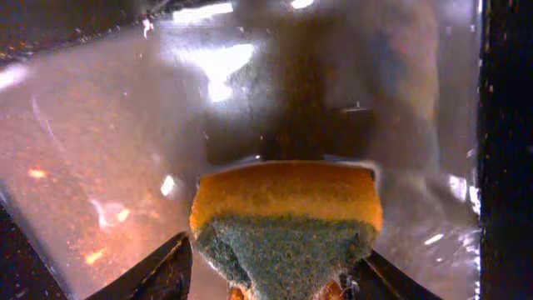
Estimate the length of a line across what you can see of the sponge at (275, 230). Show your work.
Physical span ~ 5.0 cm
Opposite edges: (192, 230), (380, 230)
Apparent span = 380 - 192 = 188 px
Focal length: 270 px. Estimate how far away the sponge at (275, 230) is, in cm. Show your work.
Depth = focal length * physical span / apparent span = 270 * 5.0 / 188 = 7.2 cm
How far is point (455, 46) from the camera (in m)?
0.07
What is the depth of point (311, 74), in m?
0.08
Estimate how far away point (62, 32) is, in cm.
7.9
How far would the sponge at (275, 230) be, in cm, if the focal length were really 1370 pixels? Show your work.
Depth = focal length * physical span / apparent span = 1370 * 5.0 / 188 = 36.4 cm
